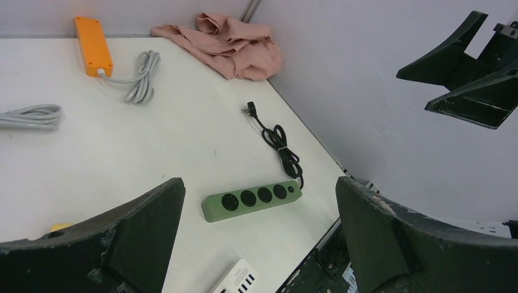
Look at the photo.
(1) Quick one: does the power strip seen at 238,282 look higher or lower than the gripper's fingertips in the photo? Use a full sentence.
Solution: In the photo, the power strip seen at 238,282 appears lower than the gripper's fingertips.
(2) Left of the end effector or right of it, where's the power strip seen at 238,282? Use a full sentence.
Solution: To bring the tool in line with the power strip seen at 238,282, nudge it left.
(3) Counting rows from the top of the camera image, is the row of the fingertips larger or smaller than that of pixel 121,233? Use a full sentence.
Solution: The row number is smaller for the fingertips.
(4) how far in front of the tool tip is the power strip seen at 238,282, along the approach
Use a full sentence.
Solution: Moving straight along its axis, the tool tip reaches the level of the power strip seen at 238,282 after 2.7 cm.
